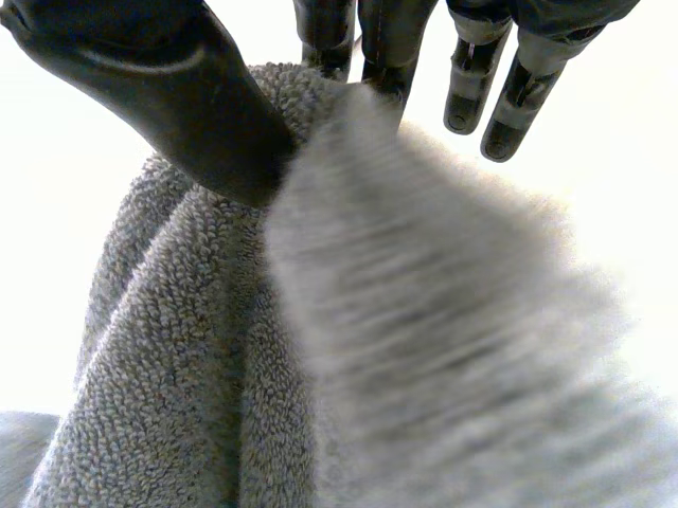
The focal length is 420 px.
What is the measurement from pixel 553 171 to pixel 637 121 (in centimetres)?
12.7

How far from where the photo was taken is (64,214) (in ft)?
2.018

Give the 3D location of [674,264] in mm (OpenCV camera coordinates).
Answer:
(430, 17, 525)

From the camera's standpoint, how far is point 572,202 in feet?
2.005

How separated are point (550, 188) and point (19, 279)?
2.334ft

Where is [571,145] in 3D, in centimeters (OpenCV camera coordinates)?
(36.4, -16.2, 63.8)

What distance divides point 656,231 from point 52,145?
3.016 ft

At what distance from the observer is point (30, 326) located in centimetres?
42.8

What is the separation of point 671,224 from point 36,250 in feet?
2.654

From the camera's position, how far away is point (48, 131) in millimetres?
676

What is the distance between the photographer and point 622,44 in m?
0.644

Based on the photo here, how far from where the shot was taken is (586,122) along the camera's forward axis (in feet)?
2.090

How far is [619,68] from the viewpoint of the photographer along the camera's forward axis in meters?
0.636

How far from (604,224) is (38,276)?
2.402 feet

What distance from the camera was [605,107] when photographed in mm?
629

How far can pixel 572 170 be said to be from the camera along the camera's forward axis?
62.3 cm

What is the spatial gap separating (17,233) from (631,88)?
2.839 feet

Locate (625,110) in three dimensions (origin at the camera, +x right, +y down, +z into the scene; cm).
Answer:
(42.6, -20.6, 60.7)

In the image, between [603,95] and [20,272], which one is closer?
[20,272]
